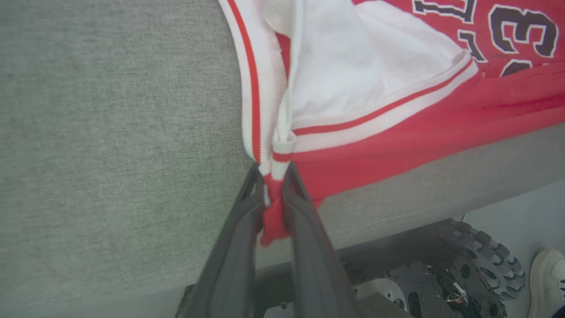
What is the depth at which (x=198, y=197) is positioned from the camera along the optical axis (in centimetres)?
12.0

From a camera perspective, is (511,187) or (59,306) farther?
(511,187)

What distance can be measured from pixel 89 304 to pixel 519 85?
13.22 inches

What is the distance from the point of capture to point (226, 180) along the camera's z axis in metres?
0.122

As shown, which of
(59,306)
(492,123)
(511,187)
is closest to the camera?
(59,306)

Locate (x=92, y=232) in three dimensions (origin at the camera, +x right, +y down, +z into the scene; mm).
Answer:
(-97, 42, 107)

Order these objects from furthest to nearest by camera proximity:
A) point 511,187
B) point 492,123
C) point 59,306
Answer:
1. point 511,187
2. point 492,123
3. point 59,306

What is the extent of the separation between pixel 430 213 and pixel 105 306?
221 millimetres

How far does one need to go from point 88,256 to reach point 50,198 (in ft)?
0.115

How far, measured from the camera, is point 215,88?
0.396 ft

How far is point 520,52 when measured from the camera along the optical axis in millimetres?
173

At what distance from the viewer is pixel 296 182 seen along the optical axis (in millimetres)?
87

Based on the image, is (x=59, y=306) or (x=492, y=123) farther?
(x=492, y=123)

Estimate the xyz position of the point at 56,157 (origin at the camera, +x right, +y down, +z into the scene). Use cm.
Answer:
(-11.3, 0.3, 10.4)

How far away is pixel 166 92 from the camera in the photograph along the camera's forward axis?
0.115 meters

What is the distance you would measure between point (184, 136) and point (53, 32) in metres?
0.086

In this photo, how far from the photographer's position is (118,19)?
0.366 ft

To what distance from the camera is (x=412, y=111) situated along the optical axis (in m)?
0.131

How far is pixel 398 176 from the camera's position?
15.3cm

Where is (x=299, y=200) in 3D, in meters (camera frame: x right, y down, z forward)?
(0.006, 0.018, 0.078)

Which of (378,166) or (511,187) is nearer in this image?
(378,166)

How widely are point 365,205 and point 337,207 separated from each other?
0.069 feet
